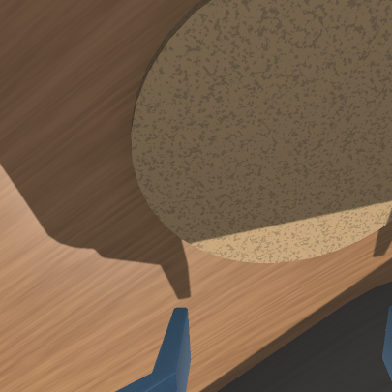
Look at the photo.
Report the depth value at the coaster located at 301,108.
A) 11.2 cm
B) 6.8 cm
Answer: A
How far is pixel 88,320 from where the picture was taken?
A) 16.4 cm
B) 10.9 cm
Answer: A
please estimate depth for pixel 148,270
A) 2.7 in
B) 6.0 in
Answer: B
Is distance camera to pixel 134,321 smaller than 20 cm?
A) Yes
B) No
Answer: A
